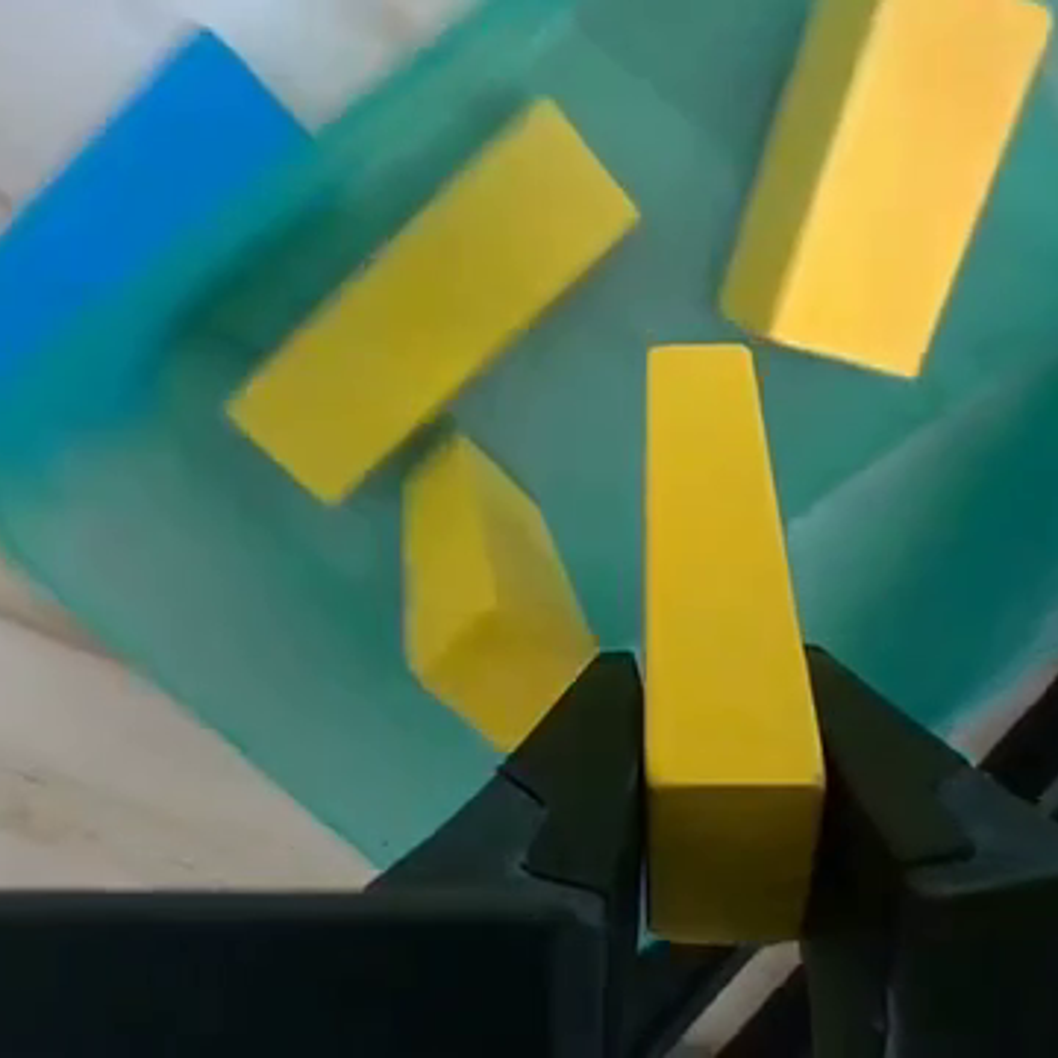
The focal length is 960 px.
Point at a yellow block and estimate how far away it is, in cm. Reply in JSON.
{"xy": [736, 759], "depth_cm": 7.8}
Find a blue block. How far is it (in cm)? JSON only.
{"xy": [201, 133], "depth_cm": 14.5}
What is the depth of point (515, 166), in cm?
15.6
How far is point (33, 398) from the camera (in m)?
0.154
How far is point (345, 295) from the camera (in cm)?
15.7
